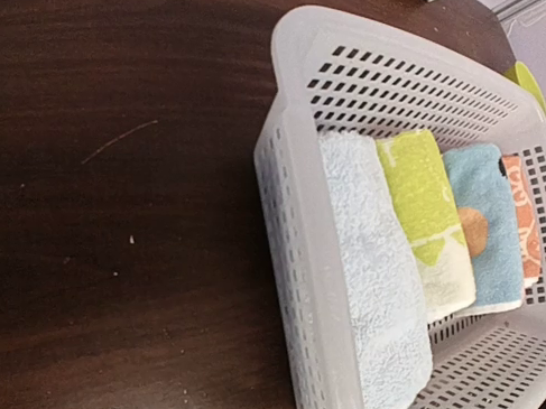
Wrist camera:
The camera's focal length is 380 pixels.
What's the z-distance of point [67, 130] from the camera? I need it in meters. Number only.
0.20
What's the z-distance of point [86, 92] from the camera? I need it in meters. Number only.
0.21
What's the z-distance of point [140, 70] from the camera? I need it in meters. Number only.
0.23
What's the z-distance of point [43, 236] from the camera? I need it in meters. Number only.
0.18
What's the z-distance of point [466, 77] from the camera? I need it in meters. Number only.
0.25
